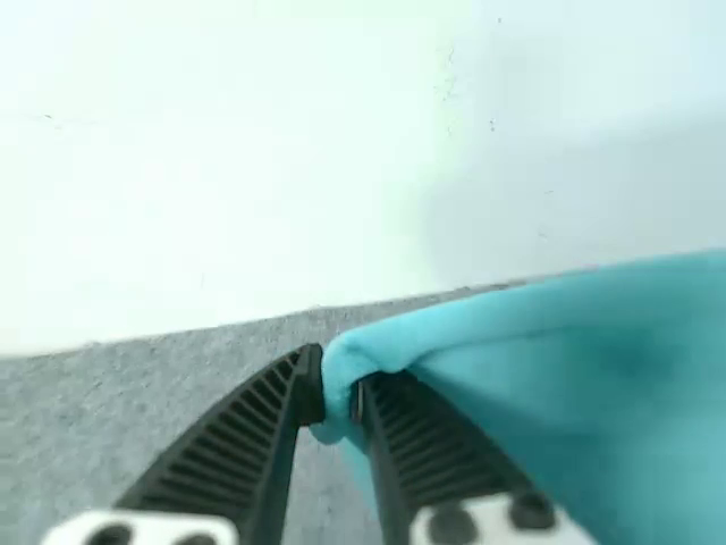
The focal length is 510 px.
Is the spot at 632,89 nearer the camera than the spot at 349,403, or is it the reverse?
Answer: the spot at 349,403
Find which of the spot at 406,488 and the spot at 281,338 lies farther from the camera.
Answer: the spot at 281,338
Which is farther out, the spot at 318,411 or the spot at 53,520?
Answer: the spot at 53,520
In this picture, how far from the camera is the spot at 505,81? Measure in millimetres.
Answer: approximately 254 millimetres
